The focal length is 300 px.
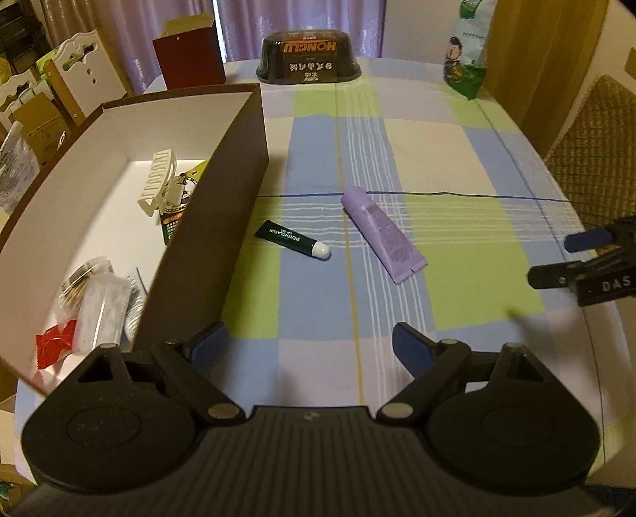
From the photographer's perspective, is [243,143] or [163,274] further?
[243,143]

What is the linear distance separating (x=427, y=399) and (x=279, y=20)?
160.8cm

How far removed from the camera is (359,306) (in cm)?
26.8

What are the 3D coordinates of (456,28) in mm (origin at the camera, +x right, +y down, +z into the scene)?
(294, -455, 416)

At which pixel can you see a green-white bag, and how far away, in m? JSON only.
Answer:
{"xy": [468, 51], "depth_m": 0.412}

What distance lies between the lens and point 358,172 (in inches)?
14.41

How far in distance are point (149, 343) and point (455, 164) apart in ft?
1.380

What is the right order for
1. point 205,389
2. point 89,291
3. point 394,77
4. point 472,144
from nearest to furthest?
1. point 205,389
2. point 89,291
3. point 472,144
4. point 394,77

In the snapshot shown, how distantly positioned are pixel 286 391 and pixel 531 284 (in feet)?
0.726

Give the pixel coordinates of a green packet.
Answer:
[177,210]

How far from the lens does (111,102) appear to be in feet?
0.982

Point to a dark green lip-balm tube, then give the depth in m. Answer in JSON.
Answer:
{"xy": [293, 240], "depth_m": 0.297}

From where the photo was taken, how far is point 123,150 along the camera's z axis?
37.4cm

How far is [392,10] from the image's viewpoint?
94.9 cm

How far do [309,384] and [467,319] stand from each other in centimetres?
16.2

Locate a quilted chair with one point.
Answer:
(596, 146)

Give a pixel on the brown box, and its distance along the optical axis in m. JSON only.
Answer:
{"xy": [222, 190], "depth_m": 0.238}

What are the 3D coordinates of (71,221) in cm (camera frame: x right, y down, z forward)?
(-31.3, -4.1, 29.3)

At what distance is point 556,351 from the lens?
0.737 ft

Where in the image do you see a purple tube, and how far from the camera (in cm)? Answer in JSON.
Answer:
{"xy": [383, 235], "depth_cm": 29.1}

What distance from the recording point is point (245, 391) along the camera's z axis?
0.738 feet

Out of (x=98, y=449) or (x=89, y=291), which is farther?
(x=89, y=291)

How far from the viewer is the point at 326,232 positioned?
31.5 centimetres
